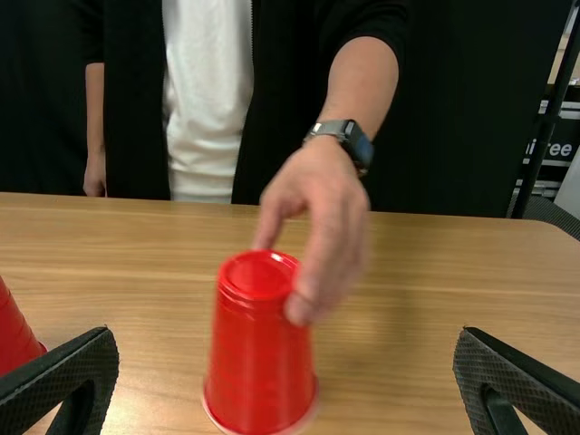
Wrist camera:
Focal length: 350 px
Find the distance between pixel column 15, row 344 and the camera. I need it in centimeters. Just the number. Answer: 24.6
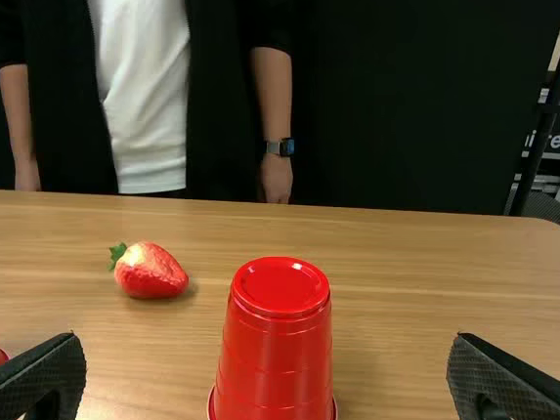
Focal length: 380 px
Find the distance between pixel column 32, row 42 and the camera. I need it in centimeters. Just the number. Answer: 58.7
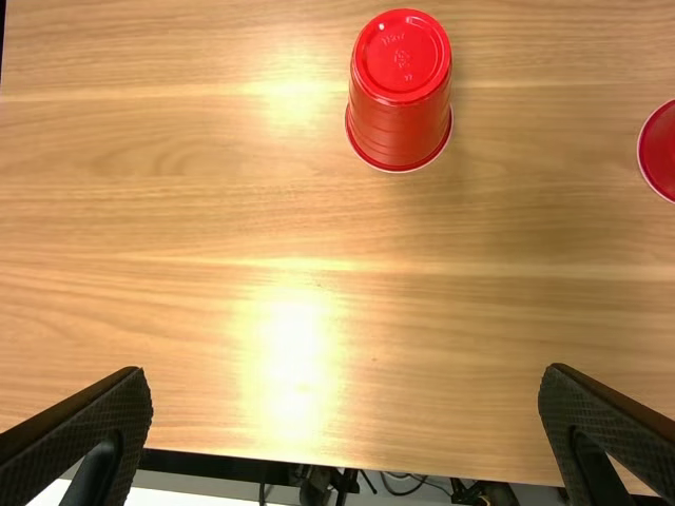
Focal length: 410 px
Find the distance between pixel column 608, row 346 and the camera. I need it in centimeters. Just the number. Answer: 34.3
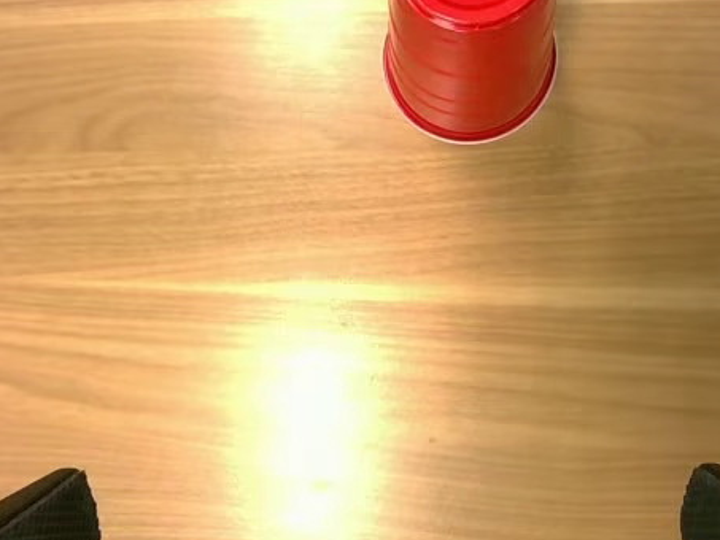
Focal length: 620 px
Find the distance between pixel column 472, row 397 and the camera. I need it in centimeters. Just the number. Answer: 34.2
